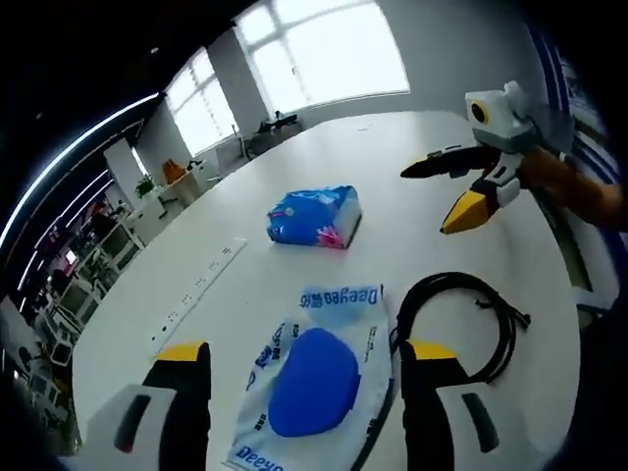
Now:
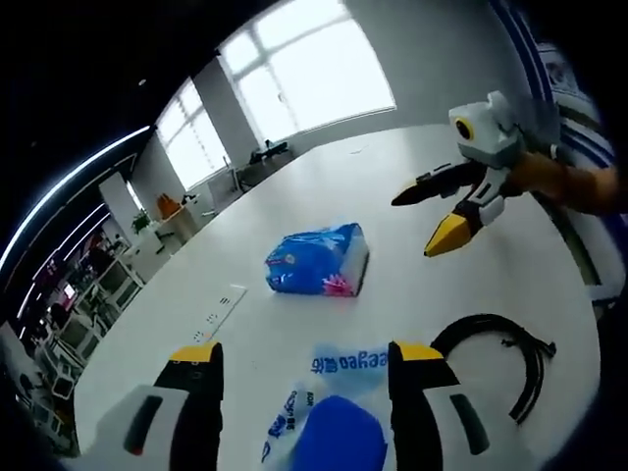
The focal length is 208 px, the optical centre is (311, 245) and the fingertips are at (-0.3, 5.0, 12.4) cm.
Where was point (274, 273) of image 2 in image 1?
[274, 224]
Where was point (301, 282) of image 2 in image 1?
[298, 232]
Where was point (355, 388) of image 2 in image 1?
[336, 321]
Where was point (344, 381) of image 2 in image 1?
[327, 314]
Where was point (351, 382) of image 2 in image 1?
[333, 316]
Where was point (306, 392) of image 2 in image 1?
[293, 325]
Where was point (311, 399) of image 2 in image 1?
[296, 331]
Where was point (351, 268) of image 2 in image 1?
[344, 223]
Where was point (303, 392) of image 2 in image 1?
[290, 325]
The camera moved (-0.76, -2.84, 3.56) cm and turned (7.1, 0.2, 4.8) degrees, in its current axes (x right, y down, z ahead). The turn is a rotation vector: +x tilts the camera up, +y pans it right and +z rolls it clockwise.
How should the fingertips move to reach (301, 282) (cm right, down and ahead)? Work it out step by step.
Match in image 1: (298, 232)
Lens distortion: small
Corrected for the turn = (298, 232) rotated by (-7.1, -0.2, -4.8) degrees = (297, 259)
Parallax in y = 259 - 282 = -23 px
Pixels from centre = 259 - 245 = 14 px
Depth = (focal length × move down - pixels from centre × move ahead) / parallax = (208 × (-2.84) - 14 × 3.56) / (-23) = (-590.72 - 49.84) / (-23) = -640.56 / (-23) = 27.9 cm
Right of the camera = (x - centre x) × depth / focal length = (301 - 311) × 27.9 / 208 = -1.3 cm
Down from the camera = (y - centre y) × depth / focal length = (282 - 245) × 27.9 / 208 = 5.0 cm
From the fingertips = (right, down, depth) - fingertips = (-1.3, 5.0, 27.9) - (-0.3, 5.0, 12.4) = (-1.0, 0.0, 15.5) cm
Between the fingers? no
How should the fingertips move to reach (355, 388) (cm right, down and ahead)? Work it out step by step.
Match in image 1: (336, 321)
Lens distortion: too large to triangulate
Depth ≈ 14.7 cm
Right of the camera ≈ 3.9 cm
Down from the camera ≈ 12.4 cm
From the fingertips = (right, down, depth) - fingertips = (3.9, 12.4, 14.7) - (-0.3, 5.0, 12.4) = (4.2, 7.4, 2.3) cm
Between the fingers? no
